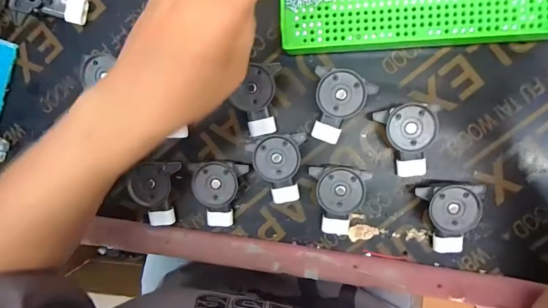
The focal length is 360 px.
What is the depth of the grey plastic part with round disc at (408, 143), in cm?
32.7
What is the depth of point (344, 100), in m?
0.316
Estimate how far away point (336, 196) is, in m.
0.323
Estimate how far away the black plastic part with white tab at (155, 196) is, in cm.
35.6
